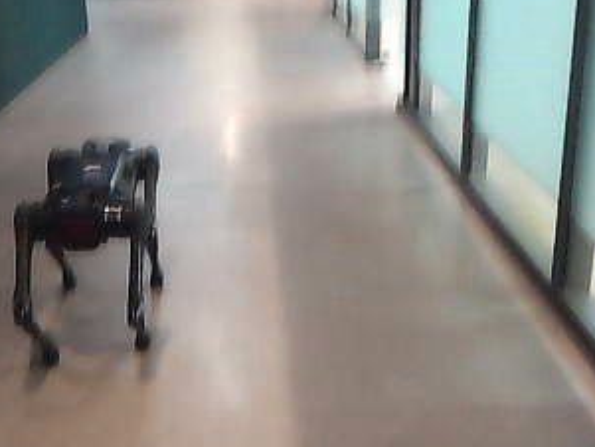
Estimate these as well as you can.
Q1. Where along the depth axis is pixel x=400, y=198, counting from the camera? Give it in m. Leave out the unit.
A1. 3.59

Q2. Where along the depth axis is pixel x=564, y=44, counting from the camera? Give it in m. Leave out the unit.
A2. 2.61

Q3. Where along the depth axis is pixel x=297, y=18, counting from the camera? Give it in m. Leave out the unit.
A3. 7.46

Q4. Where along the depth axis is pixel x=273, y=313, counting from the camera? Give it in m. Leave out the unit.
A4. 2.63

